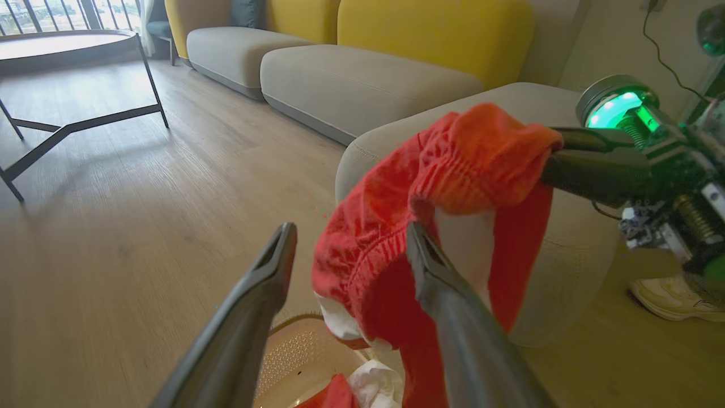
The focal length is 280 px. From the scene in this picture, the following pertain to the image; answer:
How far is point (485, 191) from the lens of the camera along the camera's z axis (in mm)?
104

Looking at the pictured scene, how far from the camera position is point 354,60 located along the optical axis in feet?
4.333

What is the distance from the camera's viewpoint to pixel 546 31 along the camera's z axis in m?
1.338

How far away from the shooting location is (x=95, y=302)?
0.657 metres

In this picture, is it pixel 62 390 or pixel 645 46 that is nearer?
pixel 62 390

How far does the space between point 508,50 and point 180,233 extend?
1580mm

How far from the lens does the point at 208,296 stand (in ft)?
2.255

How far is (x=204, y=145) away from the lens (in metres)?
1.323

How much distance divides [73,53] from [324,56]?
3.123 feet

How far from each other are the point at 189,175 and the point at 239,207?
0.328 m

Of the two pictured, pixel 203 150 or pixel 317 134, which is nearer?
pixel 203 150

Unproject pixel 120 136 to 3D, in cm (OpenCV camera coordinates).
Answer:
(-120.3, -29.8, 136.9)

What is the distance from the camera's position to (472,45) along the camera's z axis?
1.300 m

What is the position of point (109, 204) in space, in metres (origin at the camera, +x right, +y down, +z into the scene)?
(-0.878, 0.032, 0.952)

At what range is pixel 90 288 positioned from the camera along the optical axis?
0.688 metres

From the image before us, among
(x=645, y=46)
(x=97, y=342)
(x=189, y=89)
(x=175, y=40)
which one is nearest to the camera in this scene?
(x=97, y=342)

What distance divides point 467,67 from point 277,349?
1413mm
